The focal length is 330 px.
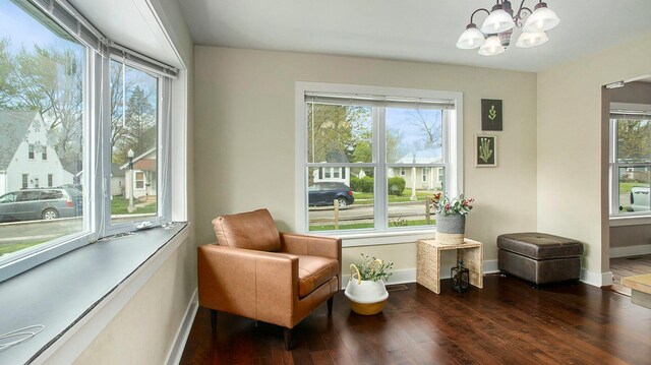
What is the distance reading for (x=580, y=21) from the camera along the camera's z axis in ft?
8.78

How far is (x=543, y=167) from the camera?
13.0 feet

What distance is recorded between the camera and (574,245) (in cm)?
341

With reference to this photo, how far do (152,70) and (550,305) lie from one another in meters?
3.78

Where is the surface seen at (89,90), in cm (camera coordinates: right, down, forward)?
(-125, -48, 173)

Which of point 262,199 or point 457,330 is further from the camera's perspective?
point 262,199

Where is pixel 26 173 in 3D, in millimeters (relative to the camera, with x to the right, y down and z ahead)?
(-1175, -36, 1291)

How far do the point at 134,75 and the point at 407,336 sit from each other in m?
2.62

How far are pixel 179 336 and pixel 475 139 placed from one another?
3.51m

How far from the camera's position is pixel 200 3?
7.73 ft

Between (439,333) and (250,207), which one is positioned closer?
(439,333)

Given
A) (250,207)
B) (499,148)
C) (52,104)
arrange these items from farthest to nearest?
(499,148)
(250,207)
(52,104)

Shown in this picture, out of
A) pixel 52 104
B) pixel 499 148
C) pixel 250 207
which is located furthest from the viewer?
pixel 499 148

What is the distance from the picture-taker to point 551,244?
3.35 m

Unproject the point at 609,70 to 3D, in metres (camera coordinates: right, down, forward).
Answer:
(2.83, -1.11, 3.26)

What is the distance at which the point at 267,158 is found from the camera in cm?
326

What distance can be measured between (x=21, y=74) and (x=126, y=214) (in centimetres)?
108

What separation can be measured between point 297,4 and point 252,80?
1.01 metres

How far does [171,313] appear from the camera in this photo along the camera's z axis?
6.80 ft

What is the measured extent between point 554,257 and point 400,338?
2092 mm

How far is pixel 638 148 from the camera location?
179 inches

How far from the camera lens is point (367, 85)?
11.4 ft

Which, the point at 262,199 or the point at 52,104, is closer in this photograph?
the point at 52,104
